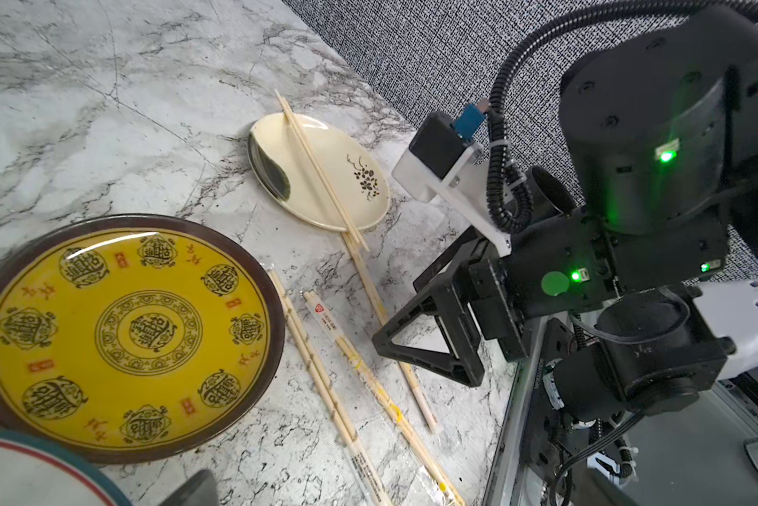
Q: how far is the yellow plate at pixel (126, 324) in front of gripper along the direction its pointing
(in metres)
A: 0.115 metres
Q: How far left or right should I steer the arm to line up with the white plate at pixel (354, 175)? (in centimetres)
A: 3.9 centimetres left
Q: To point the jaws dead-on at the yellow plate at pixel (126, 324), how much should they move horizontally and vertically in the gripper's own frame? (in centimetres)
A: 15.5 centimetres left / 2.7 centimetres down
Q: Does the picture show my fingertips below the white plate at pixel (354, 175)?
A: Yes
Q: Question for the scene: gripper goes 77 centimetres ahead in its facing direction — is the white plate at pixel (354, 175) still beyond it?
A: No
